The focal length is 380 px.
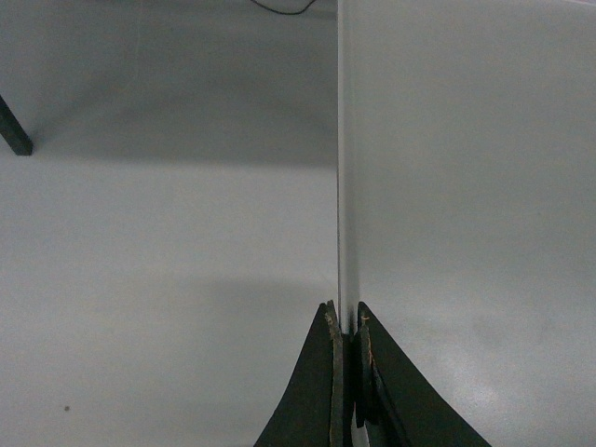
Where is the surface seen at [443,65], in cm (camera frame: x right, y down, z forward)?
(5.6, -6.8, 15.5)

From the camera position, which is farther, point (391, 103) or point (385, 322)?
point (391, 103)

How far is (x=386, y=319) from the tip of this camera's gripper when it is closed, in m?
0.02

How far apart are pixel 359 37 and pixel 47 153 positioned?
1134mm

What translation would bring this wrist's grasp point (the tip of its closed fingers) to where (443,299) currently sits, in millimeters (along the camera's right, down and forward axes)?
(33, -2, 13)

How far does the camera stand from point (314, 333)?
0.08 m

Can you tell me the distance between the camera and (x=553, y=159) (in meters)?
0.14

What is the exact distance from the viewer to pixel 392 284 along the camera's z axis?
0.11 metres

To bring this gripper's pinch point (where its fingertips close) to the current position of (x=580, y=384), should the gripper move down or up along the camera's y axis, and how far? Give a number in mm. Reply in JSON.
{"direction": "down", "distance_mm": 24}

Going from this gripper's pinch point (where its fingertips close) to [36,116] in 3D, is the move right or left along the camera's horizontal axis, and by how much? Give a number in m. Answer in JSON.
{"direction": "left", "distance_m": 0.767}

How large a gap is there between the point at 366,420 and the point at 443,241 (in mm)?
64

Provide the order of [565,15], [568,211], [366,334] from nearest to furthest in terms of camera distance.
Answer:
[366,334]
[568,211]
[565,15]

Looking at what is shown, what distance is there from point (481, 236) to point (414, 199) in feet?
0.08

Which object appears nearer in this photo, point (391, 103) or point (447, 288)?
point (447, 288)

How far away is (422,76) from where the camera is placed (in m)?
0.15

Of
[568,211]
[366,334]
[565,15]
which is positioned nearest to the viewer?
[366,334]

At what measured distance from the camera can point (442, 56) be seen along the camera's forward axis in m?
0.16

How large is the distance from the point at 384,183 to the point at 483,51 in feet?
0.28

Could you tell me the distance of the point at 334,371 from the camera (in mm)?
81

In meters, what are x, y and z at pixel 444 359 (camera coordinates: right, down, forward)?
(0.039, 0.037, 0.105)

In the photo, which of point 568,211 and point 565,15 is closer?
point 568,211

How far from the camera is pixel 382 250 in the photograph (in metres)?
0.12

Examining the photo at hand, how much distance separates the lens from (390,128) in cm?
13.9

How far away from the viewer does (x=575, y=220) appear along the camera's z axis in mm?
135

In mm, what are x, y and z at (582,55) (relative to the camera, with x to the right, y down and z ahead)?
(126, -80, 172)

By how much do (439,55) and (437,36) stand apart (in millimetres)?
10

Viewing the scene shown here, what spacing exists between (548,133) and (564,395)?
0.323ft
